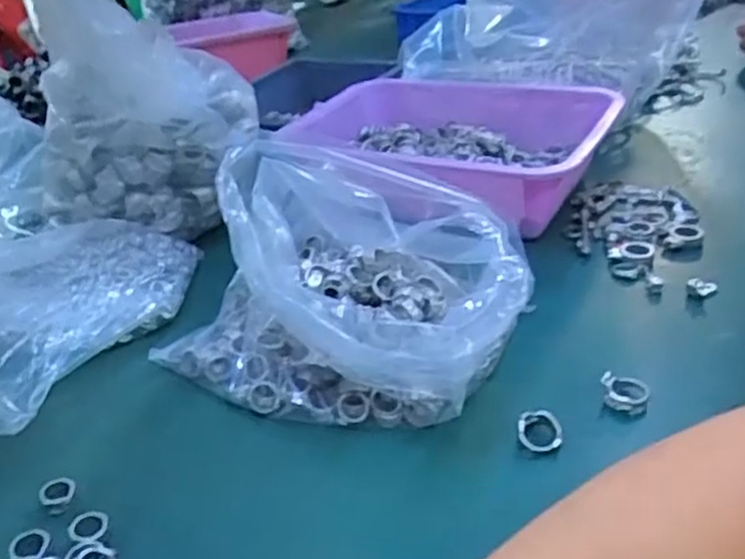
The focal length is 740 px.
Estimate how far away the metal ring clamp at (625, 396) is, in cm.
46.9
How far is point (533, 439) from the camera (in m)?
0.44
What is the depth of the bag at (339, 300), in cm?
51.5
